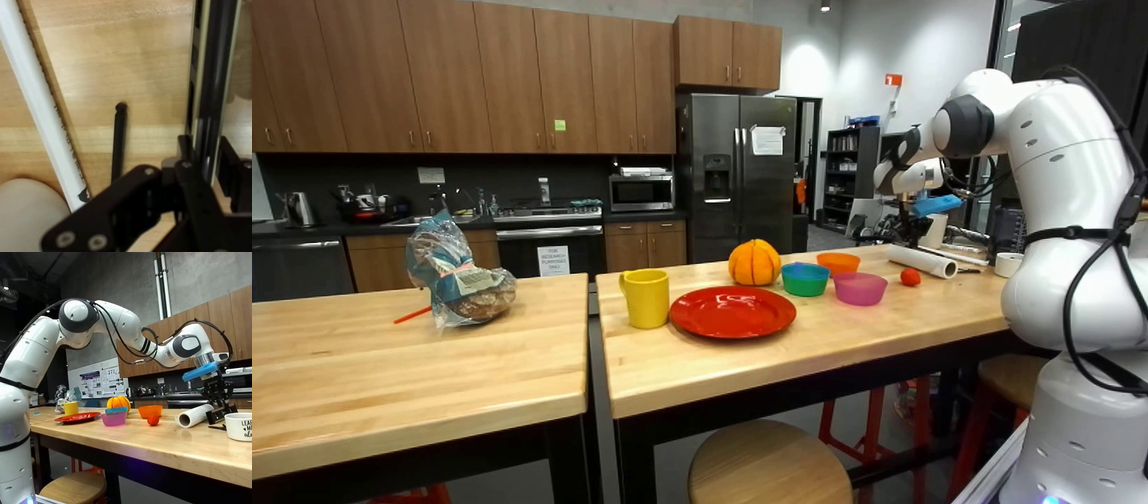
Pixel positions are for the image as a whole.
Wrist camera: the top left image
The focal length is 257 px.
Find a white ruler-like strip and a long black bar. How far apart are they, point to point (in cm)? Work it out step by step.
White ruler-like strip: at (38, 101), depth ~ 20.1 cm
Long black bar: at (213, 81), depth ~ 12.6 cm
Offset across the image ~ 12.1 cm
Depth offset = 20.1 - 12.6 = 7.5 cm
Distance = sqrt(offset across the image**2 + depth offset**2) = sqrt(12.1**2 + 7.5**2) = 14.2 cm
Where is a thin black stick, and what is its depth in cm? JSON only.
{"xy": [119, 139], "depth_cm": 21.1}
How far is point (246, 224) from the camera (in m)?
0.09
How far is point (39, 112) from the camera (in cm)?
20.5
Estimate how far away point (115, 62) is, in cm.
18.9
